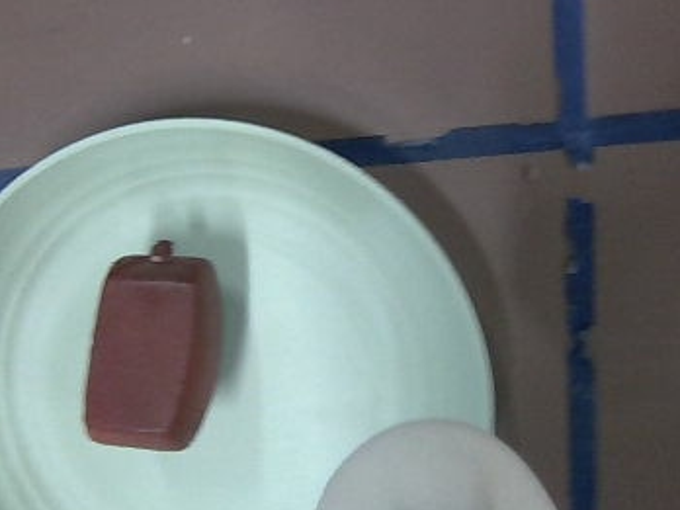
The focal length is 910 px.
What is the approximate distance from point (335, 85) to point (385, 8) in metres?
0.030

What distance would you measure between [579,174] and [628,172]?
16 millimetres

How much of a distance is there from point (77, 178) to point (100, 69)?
0.041 metres

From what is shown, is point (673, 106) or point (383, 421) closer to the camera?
point (673, 106)

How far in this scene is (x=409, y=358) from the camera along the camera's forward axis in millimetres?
312

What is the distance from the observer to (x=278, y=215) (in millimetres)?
312

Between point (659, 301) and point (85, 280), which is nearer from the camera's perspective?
point (659, 301)

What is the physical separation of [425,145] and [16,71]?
146mm

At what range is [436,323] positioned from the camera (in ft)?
0.987

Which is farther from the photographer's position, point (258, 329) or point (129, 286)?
point (258, 329)

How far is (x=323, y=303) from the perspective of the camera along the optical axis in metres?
0.317

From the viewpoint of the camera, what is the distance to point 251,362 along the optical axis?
1.071 feet

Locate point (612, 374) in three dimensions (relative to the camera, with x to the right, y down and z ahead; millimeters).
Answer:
(95, 41, 311)

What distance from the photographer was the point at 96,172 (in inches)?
12.18

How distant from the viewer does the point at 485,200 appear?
12.07 inches

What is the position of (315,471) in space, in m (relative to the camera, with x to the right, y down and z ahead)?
(-0.009, 0.079, 0.330)

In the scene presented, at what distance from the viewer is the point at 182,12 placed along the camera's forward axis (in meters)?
0.311

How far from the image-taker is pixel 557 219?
304 mm

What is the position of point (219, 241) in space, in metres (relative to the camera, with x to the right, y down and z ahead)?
(-0.042, -0.005, 0.319)

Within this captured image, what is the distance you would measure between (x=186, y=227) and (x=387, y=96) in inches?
3.29

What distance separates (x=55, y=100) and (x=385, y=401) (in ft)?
0.517
